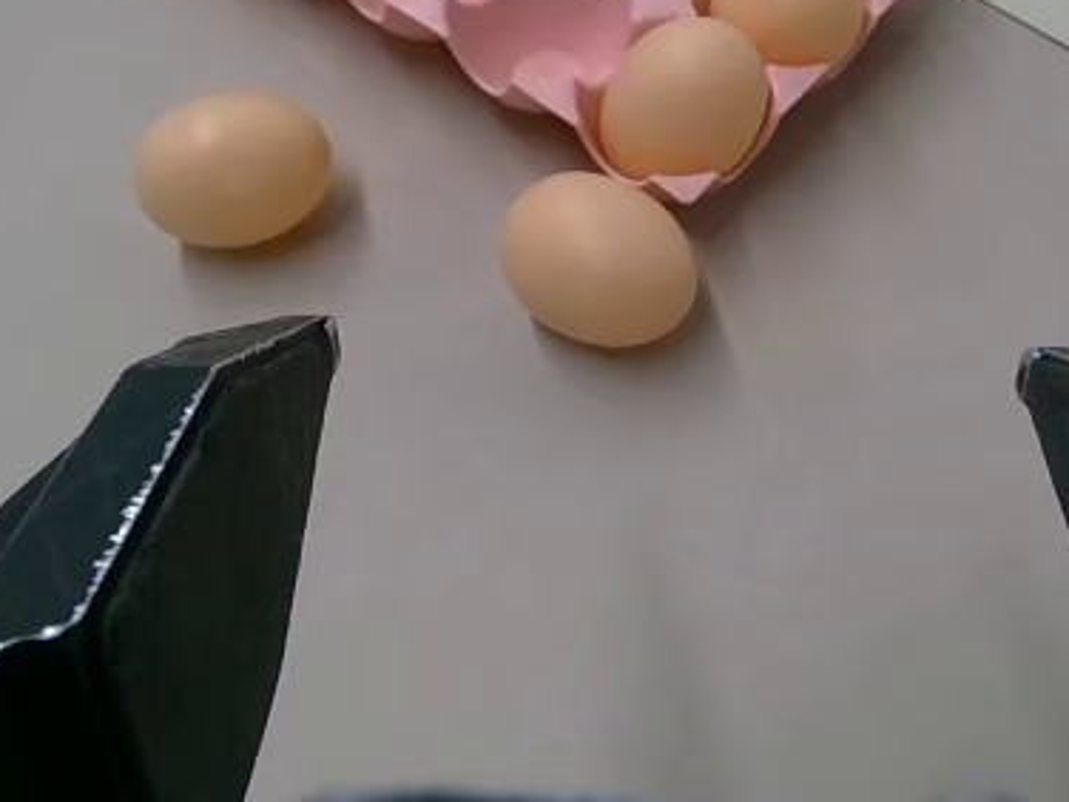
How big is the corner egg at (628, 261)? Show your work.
Physical span ≈ 4.5 cm
Edge pixels: (504, 261), (697, 261)
Apparent span = 697 - 504 = 193 px
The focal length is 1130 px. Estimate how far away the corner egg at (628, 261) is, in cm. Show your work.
Distance = focal length * physical span / apparent span = 1130 * 4.5 / 193 = 26.3 cm
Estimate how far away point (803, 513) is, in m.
0.244
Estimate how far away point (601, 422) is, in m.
0.259
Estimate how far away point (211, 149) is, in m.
0.270
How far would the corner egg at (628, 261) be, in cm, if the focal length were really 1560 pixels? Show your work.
Distance = focal length * physical span / apparent span = 1560 * 4.5 / 193 = 36.4 cm
